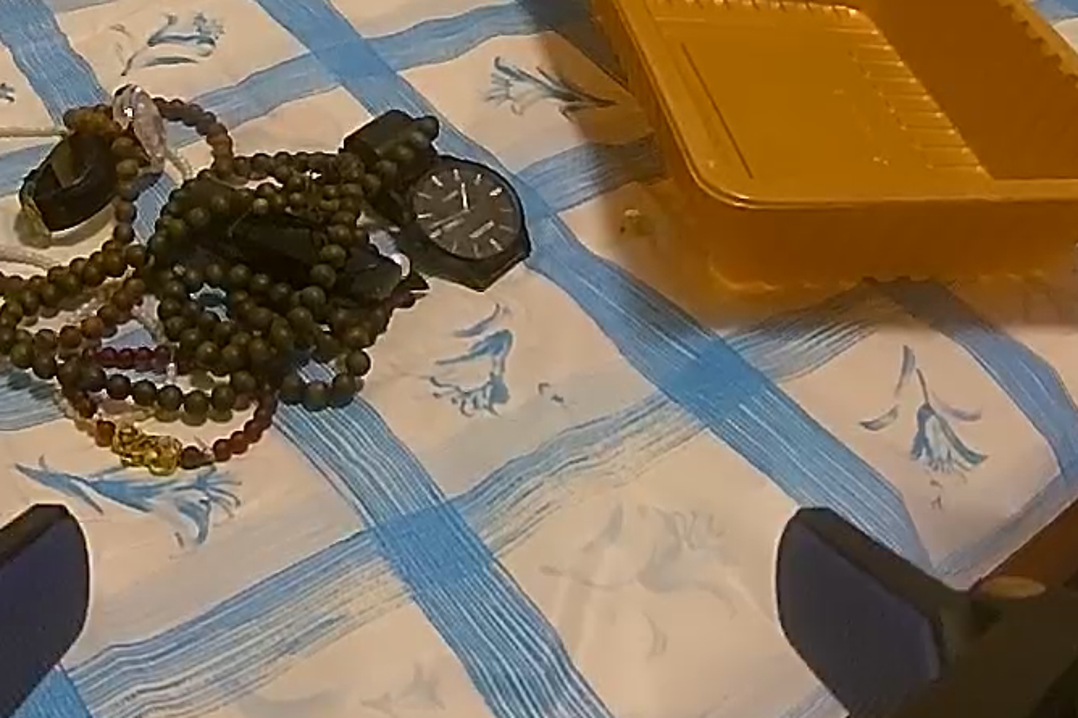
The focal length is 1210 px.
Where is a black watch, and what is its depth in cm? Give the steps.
Position in the image: (460, 221)
Edge pixels: (381, 114), (501, 274)
Apparent span = √((501 - 381)² + (274 - 114)²) = 200 px
True span ≈ 7.6 cm
Distance = focal length · true span / apparent span = 1210 · 7.6 / 200 = 46.0 cm
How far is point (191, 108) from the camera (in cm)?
47.9
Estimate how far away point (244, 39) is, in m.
0.527
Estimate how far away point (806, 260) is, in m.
0.419
